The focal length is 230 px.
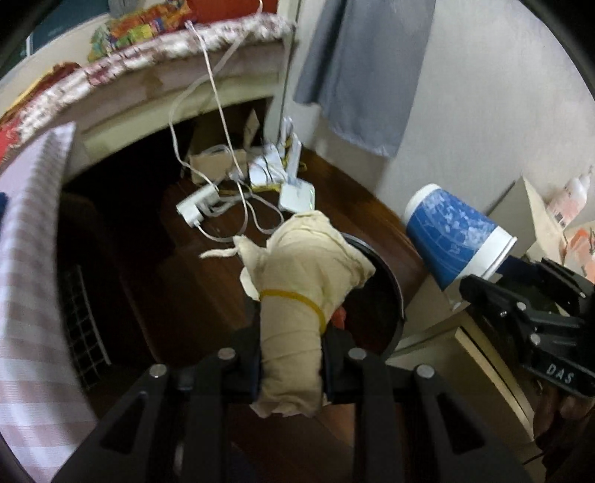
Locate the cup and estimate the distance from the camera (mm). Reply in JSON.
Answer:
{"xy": [454, 234], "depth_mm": 125}

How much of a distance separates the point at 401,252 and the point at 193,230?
2.134ft

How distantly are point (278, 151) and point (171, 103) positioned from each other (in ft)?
1.548

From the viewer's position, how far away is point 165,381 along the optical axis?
6.0 centimetres

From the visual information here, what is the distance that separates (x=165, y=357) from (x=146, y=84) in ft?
2.135

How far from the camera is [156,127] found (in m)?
0.470

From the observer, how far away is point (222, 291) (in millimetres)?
544

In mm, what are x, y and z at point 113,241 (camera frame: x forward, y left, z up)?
(557, 558, 35)

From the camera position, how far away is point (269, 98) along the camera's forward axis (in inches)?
27.45

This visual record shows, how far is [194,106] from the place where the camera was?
1.636 feet

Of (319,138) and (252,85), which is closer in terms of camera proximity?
(252,85)

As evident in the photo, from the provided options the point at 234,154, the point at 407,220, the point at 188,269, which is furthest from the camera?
the point at 234,154

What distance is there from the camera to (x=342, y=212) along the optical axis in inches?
29.07

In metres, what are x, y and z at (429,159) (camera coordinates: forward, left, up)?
(0.478, -0.361, 0.243)

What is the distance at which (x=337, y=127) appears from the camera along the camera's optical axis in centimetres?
43.6

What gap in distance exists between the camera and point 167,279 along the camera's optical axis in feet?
1.748

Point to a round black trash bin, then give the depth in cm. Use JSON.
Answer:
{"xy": [394, 282], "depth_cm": 33.8}

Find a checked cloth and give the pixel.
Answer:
[34,260]

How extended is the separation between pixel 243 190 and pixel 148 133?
0.360 m
